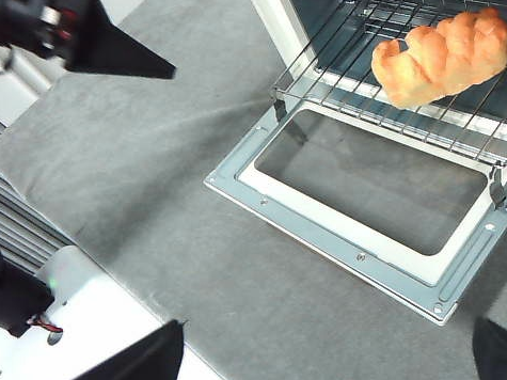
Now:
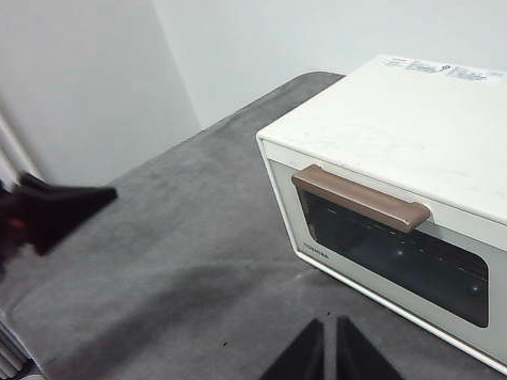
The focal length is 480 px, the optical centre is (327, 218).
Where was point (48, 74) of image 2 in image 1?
out of view
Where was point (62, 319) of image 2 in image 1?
[80, 192]
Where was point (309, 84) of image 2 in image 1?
out of view
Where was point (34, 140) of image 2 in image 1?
hidden
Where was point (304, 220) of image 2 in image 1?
[298, 40]
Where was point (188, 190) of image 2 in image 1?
[173, 40]
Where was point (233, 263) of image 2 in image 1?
[235, 107]
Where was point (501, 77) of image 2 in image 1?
out of view
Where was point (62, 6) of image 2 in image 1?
out of view
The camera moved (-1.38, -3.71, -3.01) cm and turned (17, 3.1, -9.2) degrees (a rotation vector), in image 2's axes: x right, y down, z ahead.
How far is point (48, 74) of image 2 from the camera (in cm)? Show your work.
Same point in image 1: out of view, so can't triangulate
Estimated depth ~ 136.2 cm
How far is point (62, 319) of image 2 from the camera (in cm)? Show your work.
Same point in image 1: (80, 192)
Lens distortion: small
Corrected for the turn = (80, 192) rotated by (-17, -3.1, 9.2) degrees = (38, 294)
Disparity in y = 294 - 319 = -25 px
Pixels from centre = 294 - 218 = 76 px
Depth = (focal length * move down - pixels from centre * move ahead) / disparity = (480 * (-3.71) - 76 * (-3.01)) / (-25) = (-1780.8 - (-228.76)) / (-25) = -1552.04 / (-25) = 62.1 cm
